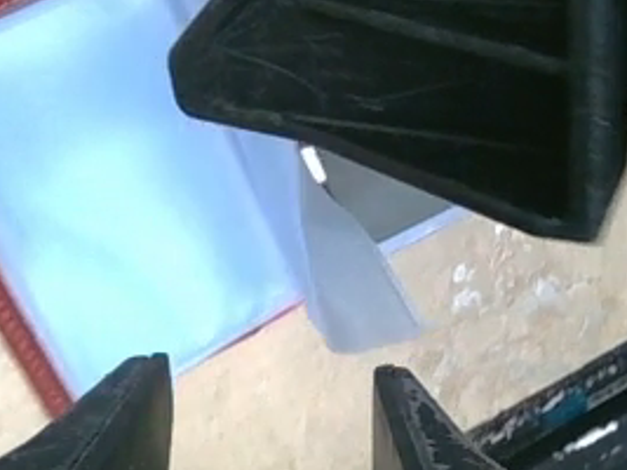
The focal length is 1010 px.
**Judging from the image, how far is the spot at (x=1, y=111) from the spot at (x=193, y=365)? Give it in centimetres.**
8.3 centimeters

**What's the range from the camera to the spot at (x=254, y=370)? Give it in centimetres.**
27.6 centimeters

**Check if the spot at (x=576, y=142) is closer to camera than the spot at (x=193, y=365). (Y/N)**
Y

**Estimate the camera's range to the spot at (x=12, y=170). Give it in centimetres.**
23.4 centimeters

**What's the distance from my viewpoint to the spot at (x=22, y=435)? Give it in centimetres.**
26.1 centimeters

**Tell me the distance from the viewpoint to the spot at (x=1, y=111). Give it in centimetres.**
23.0 centimeters

**Quick one: depth of the spot at (x=177, y=309)? Give it in centimetres.**
25.9 centimeters

